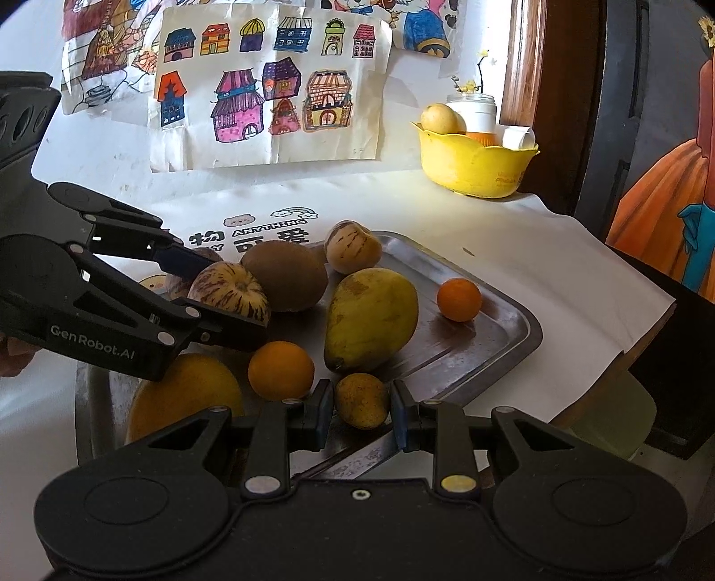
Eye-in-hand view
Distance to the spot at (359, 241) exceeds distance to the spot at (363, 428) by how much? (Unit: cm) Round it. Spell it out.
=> Twelve centimetres
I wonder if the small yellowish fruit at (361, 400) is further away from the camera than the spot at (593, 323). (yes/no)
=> No
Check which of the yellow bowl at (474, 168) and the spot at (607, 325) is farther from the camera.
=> The yellow bowl at (474, 168)
